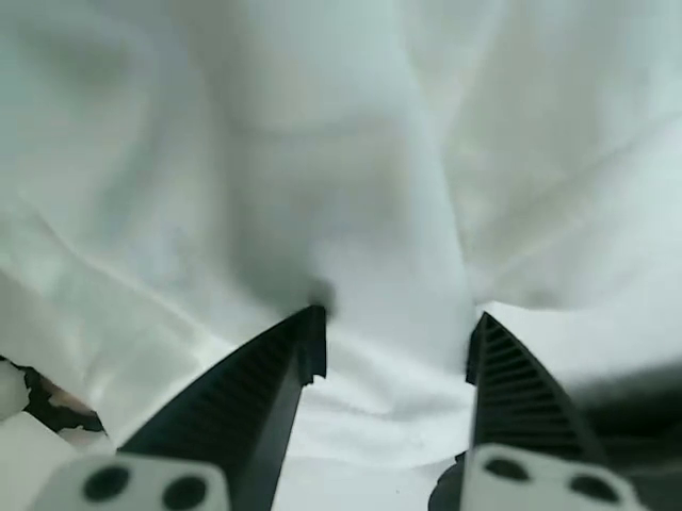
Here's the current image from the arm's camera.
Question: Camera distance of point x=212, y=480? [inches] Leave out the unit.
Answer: 2.8

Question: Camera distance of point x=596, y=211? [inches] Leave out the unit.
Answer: 4.3

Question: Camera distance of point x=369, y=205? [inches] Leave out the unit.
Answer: 4.9

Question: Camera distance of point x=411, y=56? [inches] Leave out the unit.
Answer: 3.9

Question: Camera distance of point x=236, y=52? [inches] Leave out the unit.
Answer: 4.3

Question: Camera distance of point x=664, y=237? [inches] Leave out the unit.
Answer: 4.2

